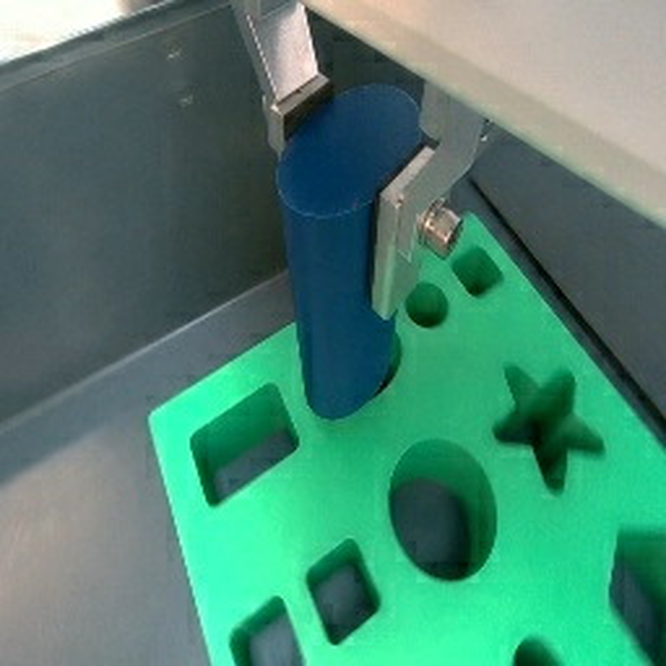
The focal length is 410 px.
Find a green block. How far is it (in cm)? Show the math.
Location: (552, 479)
Edge pixels: (154, 440), (656, 440)
Span in the image = 656 - 154 = 502 px
True span: about 26.6 cm
Distance = focal length * true span / span in the image = 410 * 26.6 / 502 = 21.7 cm
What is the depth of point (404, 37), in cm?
7.9
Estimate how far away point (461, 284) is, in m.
0.256
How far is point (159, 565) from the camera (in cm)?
24.0
